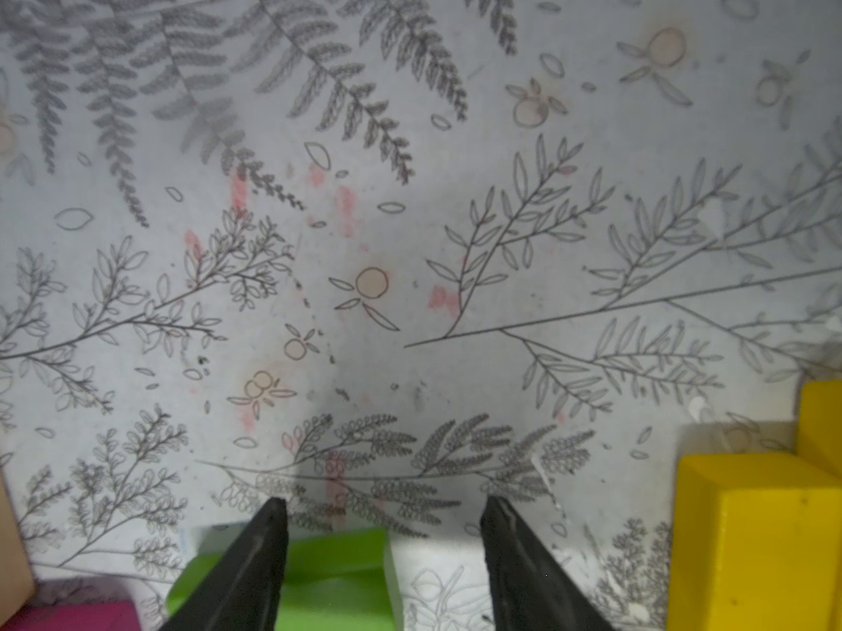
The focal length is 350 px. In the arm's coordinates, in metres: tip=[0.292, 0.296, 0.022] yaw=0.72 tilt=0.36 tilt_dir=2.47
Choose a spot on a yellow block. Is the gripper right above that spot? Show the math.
Yellow block: at (760, 509)
Where the gripper would land: (389, 495)
Offset right in the picture ≈ 0.090 m
Offset up in the picture ≈ 0.009 m (measured parallel to the ground, though from here the point appears below the landing spot)
Picture right, in the arm's axes = (cos(yaw), sin(yaw)) = (cos(0.72), sin(0.72)) = (0.752, 0.659)
Picture up, in the arm's axes = (-sin(yaw), cos(yaw)) = (-0.659, 0.752)
Move = offset right × picture right + offset up × picture up = 0.090 × (0.752, 0.659) + 0.009 × (-0.659, 0.752) = (0.062, 0.066) m
Target = tip + move = (0.292, 0.296) + (0.062, 0.066) = (0.354, 0.362) m
Length of the move = √(0.062² + 0.066²) = 0.091 m
Lined up (within 0.02 m)? 0.091 ≥ 0.02, so no
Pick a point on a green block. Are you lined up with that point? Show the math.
Green block: at (339, 588)
Where the gripper would land: (389, 495)
Offset right in the picture ≈ -0.012 m
Offset up in the picture ≈ -0.016 m
Picture right, in the arm's axes = (cos(yaw), sin(yaw)) = (cos(0.72), sin(0.72)) = (0.752, 0.659)
Picture up, in the arm's axes = (-sin(yaw), cos(yaw)) = (-0.659, 0.752)
Move = offset right × picture right + offset up × picture up = -0.012 × (0.752, 0.659) + (-0.016) × (-0.659, 0.752) = (0.002, -0.020) m
Target = tip + move = (0.292, 0.296) + (0.002, -0.020) = (0.294, 0.276) m
Length of the move = √(0.002² + (-0.020)²) = 0.02010 m
Lined up (within 0.02 m)? 0.02010 ≥ 0.02, so no
